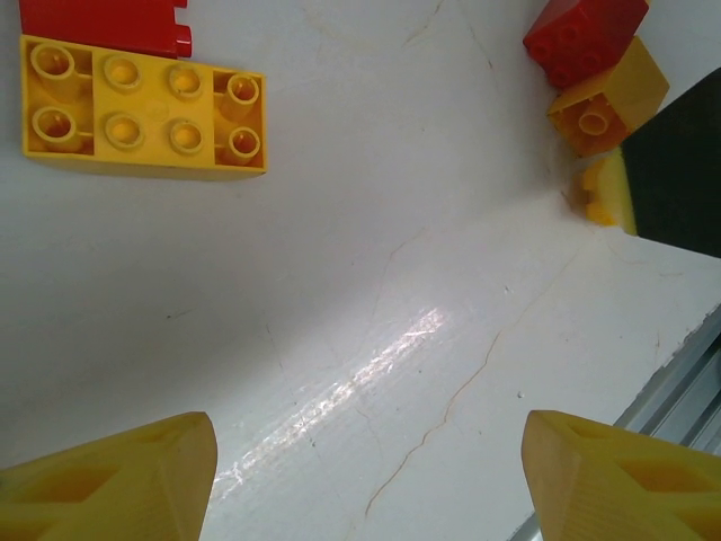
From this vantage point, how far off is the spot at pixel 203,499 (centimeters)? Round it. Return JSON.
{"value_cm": 9}
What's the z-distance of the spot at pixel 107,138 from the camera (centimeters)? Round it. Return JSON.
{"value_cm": 12}
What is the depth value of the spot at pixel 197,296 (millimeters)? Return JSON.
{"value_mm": 148}
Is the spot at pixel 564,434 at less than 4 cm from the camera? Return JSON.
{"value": false}
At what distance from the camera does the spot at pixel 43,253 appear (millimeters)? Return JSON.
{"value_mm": 130}
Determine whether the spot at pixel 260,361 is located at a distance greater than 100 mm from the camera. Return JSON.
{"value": true}
